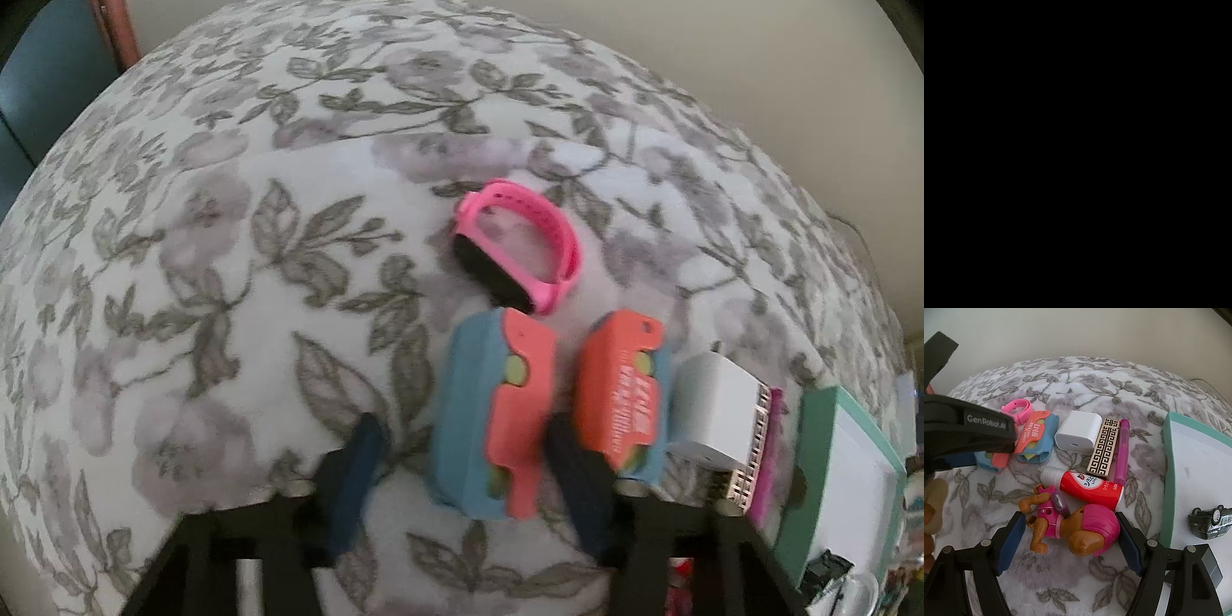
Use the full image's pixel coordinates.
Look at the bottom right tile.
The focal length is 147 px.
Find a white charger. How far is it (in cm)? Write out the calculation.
Position in the image: (1078, 432)
Opposite edges: (1060, 425), (1097, 437)
Span in pixels = sqrt((1097 - 1060)^2 + (437 - 425)^2) = 39 px
Real span ≈ 4.1 cm
Depth = focal length * real span / span in pixels = 147 * 4.1 / 39 = 15.5 cm
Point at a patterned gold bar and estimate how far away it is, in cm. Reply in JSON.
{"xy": [1104, 447], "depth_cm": 14.3}
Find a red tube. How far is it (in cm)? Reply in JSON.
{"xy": [1088, 487], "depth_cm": 11.8}
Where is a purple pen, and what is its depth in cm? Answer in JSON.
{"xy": [1122, 451], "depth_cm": 13.6}
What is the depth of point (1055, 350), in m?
0.367
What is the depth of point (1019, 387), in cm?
27.7
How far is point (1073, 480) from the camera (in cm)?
12.4
